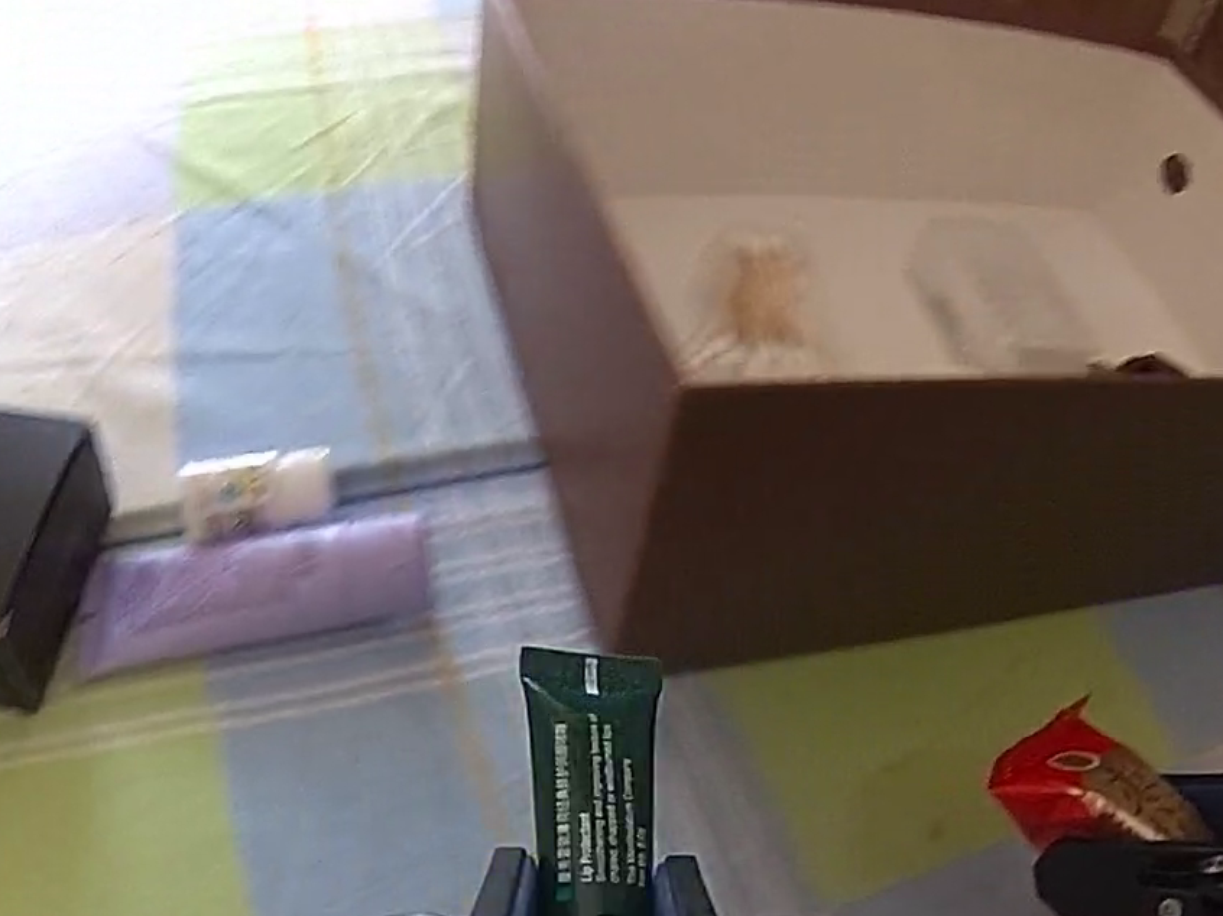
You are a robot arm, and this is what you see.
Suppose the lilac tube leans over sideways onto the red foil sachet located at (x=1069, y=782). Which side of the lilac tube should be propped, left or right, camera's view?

right

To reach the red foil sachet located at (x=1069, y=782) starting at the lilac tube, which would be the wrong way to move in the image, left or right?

left

